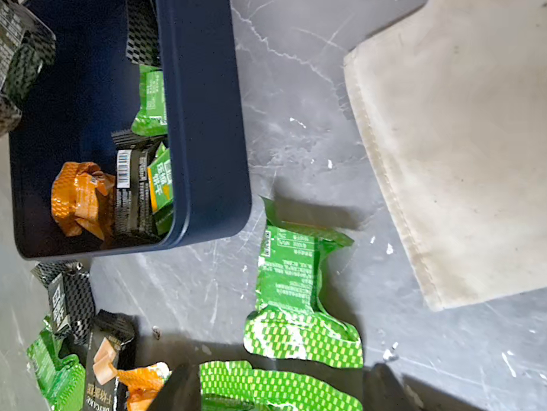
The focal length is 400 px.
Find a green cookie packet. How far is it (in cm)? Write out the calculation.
Location: (291, 328)
Edges: (302, 358), (320, 228)
Span in the image = √((320 − 302)² + (358 − 228)²) = 131 px
True span ≈ 7.3 cm
Depth = focal length × true span / span in the image = 400 × 7.3 / 131 = 22.3 cm
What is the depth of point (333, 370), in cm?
21.8
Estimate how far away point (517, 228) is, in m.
0.17
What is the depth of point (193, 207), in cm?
21.0
